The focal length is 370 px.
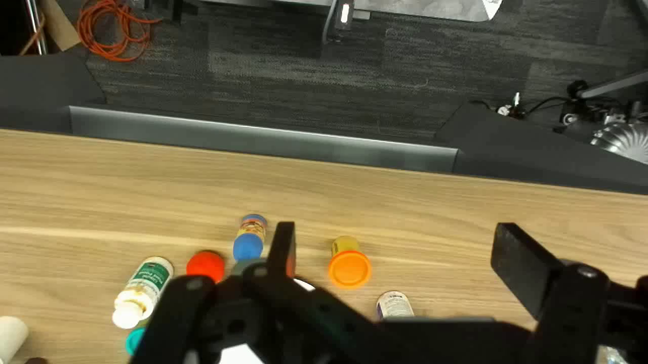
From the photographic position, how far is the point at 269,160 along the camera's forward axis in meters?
0.449

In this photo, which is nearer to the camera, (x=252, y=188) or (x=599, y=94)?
(x=252, y=188)

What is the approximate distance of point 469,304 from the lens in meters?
0.541

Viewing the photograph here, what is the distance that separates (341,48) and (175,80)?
60.1 centimetres

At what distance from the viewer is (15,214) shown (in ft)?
1.492

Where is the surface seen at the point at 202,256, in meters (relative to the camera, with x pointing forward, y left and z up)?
(0.464, 0.154, -0.090)

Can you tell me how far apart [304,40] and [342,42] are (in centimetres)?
13.8

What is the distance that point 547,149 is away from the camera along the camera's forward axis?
2.864 ft

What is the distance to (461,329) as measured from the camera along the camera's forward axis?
9.3cm

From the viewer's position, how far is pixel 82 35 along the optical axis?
1.244 meters

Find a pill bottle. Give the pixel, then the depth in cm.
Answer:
(395, 304), 50.4 cm

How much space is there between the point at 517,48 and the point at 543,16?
0.456ft

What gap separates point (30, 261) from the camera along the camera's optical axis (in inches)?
18.79

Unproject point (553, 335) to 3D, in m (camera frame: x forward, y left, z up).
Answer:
(0.081, -0.049, -0.033)

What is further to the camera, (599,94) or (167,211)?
(599,94)

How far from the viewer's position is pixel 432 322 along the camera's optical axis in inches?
3.77

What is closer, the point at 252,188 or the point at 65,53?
the point at 252,188

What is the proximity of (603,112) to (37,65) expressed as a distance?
181.1 cm
